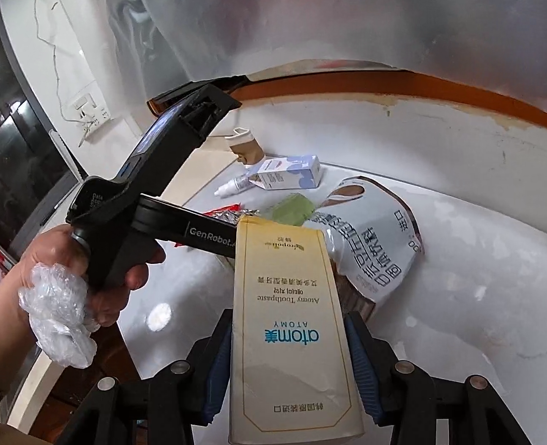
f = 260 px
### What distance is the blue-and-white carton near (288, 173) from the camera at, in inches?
13.7 inches

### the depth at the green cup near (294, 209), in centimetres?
23.7 centimetres

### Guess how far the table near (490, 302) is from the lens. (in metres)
0.154 metres

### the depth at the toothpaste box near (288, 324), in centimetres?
9.4 centimetres

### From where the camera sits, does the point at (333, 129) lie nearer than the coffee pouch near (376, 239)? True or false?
False

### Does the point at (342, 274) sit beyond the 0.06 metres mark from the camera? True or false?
True

